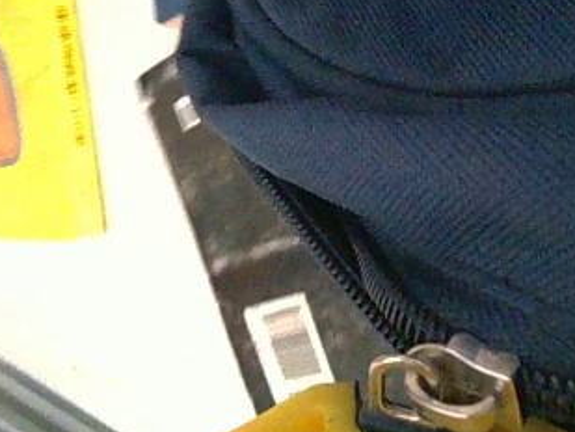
1. Given point <92, 79> and point <311, 390>, return the one farther from the camera.
Point <92, 79> is further.
2. the depth at the metal slider at <447, 388>?
I'd say 8.6 centimeters.
3. Could you estimate how far point <99, 310> is from the camera?
It's about 34.6 centimeters away.
4. Please tell me the depth of point <146, 118> as seen from the camera.
Approximately 29.9 centimeters.
5. What's the distance to point <257, 237> from the camera position?
Estimated at 25.4 centimeters.
